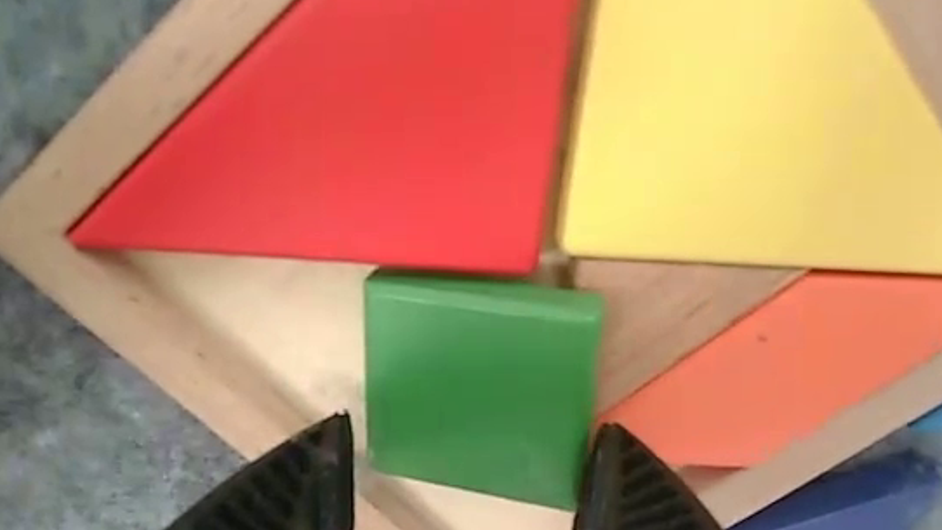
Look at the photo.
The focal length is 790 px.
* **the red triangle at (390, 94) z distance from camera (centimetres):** 10.3
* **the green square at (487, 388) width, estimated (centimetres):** 3.5
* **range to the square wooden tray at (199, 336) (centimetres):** 12.7
